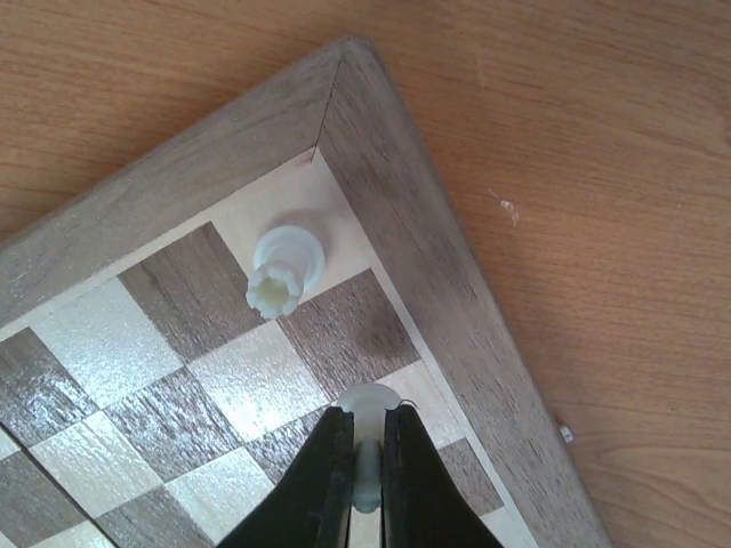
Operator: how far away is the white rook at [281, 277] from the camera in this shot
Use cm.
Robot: 9.1 cm
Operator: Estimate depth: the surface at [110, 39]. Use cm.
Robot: 12.3 cm
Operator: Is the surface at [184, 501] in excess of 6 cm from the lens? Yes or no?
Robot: yes
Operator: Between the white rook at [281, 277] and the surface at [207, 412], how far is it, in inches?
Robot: 2.5 in
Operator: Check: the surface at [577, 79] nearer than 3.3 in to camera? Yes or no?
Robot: no
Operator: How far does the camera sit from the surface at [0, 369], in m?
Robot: 0.125 m
